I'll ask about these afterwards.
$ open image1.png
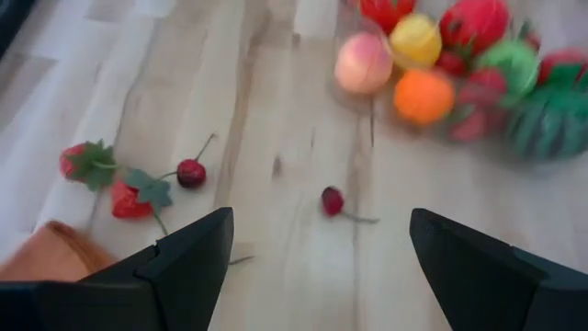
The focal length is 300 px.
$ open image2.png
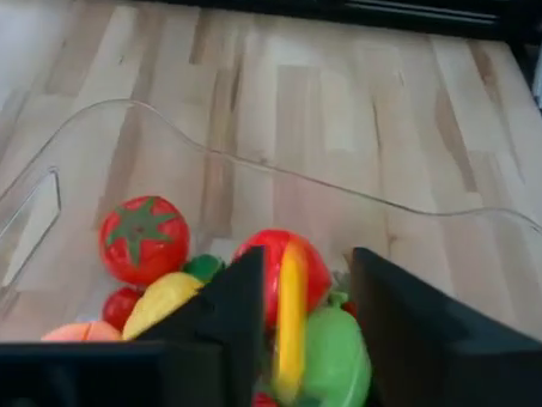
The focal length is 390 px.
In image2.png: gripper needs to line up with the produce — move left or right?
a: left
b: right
a
